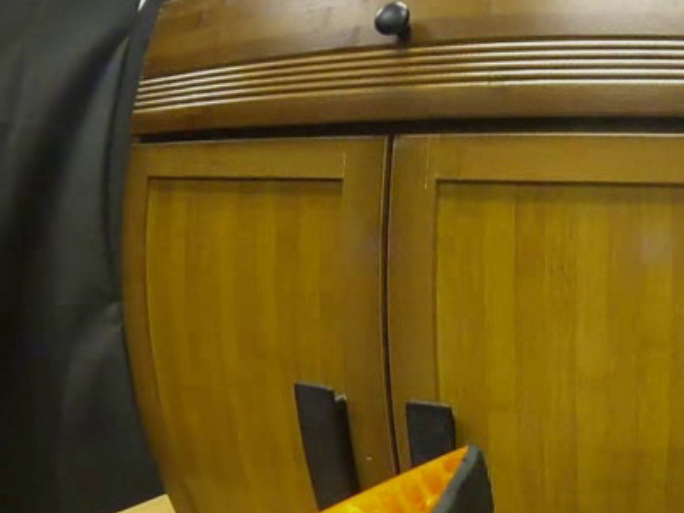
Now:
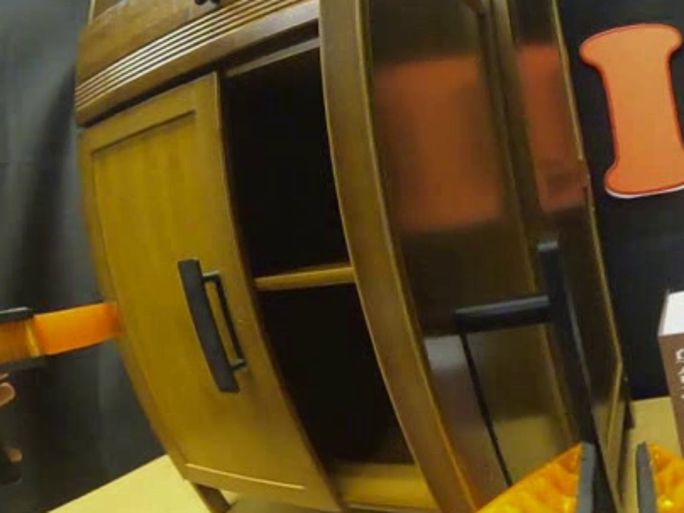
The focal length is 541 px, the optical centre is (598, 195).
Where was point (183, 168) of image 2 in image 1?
[305, 249]
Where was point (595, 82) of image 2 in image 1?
out of view
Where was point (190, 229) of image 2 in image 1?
[301, 330]
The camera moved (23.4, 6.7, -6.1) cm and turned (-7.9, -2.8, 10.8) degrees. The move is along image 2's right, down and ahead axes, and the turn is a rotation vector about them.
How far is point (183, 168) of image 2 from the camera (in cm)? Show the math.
In image 1: (305, 249)
Lens distortion: too large to triangulate
Estimated depth: about 43.6 cm
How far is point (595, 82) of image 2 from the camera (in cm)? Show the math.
In image 1: out of view, so can't triangulate
Estimated depth: about 92.0 cm
